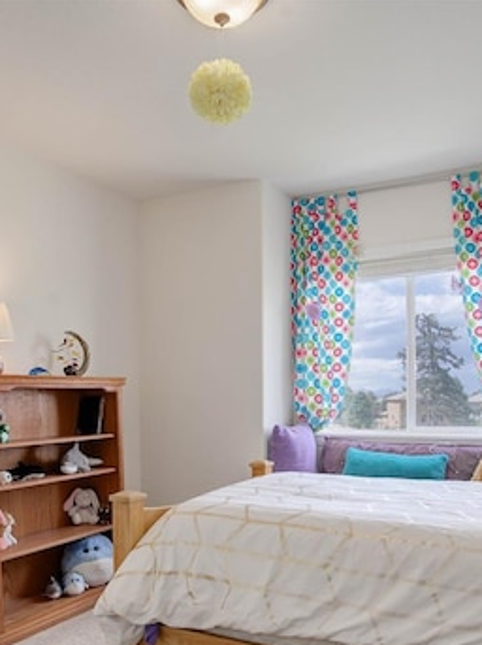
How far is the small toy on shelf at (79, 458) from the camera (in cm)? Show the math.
Edge pixels: (60, 460), (103, 460)
Real span ~ 25.0 cm
Apparent span = 103 - 60 = 43 px
Focal length ~ 540 px
Distance from the camera = focal length * real span / apparent span = 540 * 25.0 / 43 = 314.0 cm
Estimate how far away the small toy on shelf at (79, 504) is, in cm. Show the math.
Edge pixels: (62, 506), (101, 506)
Real span ~ 23.8 cm
Apparent span = 101 - 62 = 39 px
Distance from the camera = focal length * real span / apparent span = 540 * 23.8 / 39 = 329.5 cm
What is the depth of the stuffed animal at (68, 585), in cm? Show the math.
Edge pixels: (43, 595), (88, 587)
Real span ~ 25.5 cm
Apparent span = sqrt((88 - 43)**2 + (595 - 587)**2) = 46 px
Distance from the camera = focal length * real span / apparent span = 540 * 25.5 / 46 = 299.3 cm
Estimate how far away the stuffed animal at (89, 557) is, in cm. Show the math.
Edge pixels: (91, 535), (91, 587)
Real span ~ 30.3 cm
Apparent span = 587 - 535 = 52 px
Distance from the camera = focal length * real span / apparent span = 540 * 30.3 / 52 = 314.7 cm
